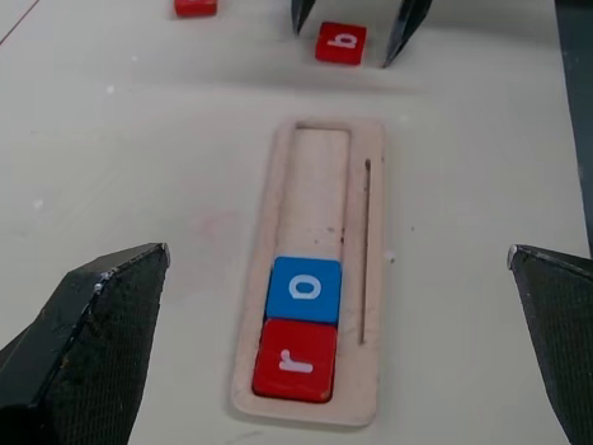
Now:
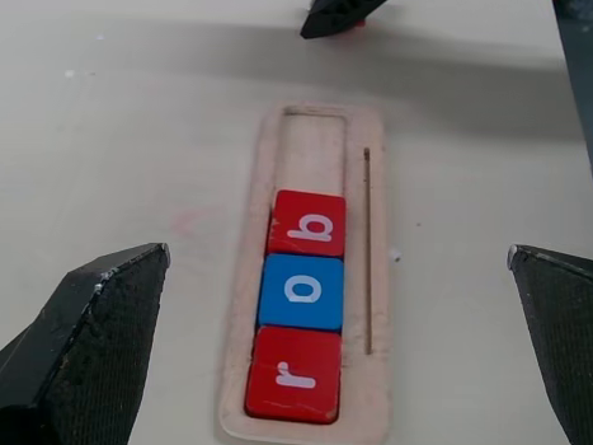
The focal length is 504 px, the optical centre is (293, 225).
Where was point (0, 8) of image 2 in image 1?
[45, 32]
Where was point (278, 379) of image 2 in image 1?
[281, 364]
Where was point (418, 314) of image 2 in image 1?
[408, 310]
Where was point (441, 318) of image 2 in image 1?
[428, 313]
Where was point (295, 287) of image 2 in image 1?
[298, 286]
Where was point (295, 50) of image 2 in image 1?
[307, 66]
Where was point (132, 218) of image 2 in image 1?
[159, 223]
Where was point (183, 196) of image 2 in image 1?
[203, 203]
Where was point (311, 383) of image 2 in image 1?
[309, 368]
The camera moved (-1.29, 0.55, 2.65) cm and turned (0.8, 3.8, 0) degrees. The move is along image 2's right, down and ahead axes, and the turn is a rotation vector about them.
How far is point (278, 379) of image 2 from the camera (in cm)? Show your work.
Same point in image 1: (281, 364)
Lens distortion: small
With the camera's turn undone = (281, 364) rotated by (-0.8, -3.8, 0) degrees = (247, 372)
Parallax in x = 247 - 278 = -31 px
Pixels from centre = 247 - 293 = -46 px
Depth = (focal length · move right - pixels from centre · move ahead) / parallax = (504 · (-1.29) - (-46) · 2.65) / (-31) = (-650.16 - (-121.9)) / (-31) = -528.26 / (-31) = 17.0 cm
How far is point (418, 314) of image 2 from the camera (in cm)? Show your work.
Same point in image 1: (408, 310)
Lens distortion: small
With the camera's turn undone = (408, 310) rotated by (-0.8, -3.8, 0) degrees = (374, 316)
Parallax in x = 374 - 418 = -44 px
Pixels from centre = 374 - 293 = 81 px
Depth = (focal length · move right - pixels from centre · move ahead) / parallax = (504 · (-1.29) - 81 · 2.65) / (-44) = (-650.16 - 214.65) / (-44) = -864.81 / (-44) = 19.7 cm
